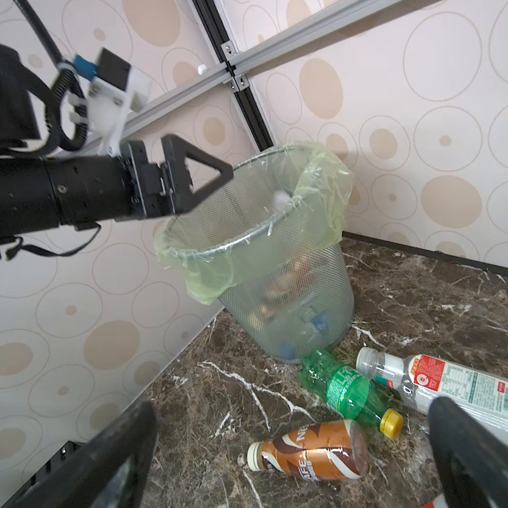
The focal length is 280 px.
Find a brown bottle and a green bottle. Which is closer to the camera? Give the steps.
Brown bottle: at (322, 452), depth ≈ 34.2 cm
Green bottle: at (327, 378), depth ≈ 40.8 cm
Depths: 34.2 < 40.8
Closer: brown bottle
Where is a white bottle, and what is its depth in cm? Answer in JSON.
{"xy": [497, 399], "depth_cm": 31.2}
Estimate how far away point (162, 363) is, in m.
0.699
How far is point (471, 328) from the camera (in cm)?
43.8
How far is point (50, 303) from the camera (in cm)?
53.0
